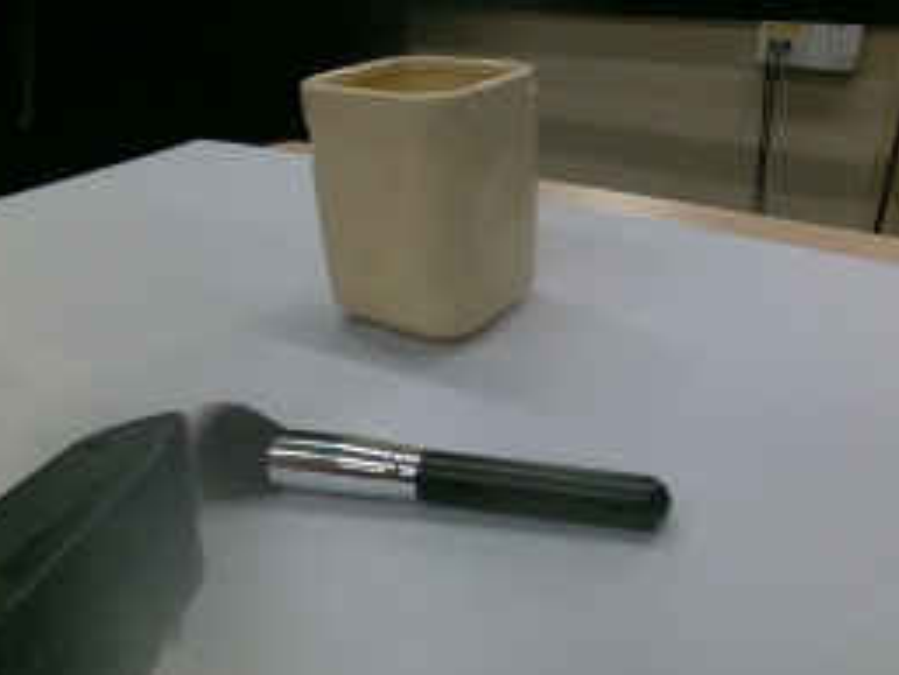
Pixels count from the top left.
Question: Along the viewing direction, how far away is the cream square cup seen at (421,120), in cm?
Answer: 29.0

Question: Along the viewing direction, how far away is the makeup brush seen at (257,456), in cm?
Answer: 25.5

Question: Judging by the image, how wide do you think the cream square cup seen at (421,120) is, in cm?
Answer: 9.5

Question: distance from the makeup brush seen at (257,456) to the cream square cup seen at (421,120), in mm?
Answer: 140

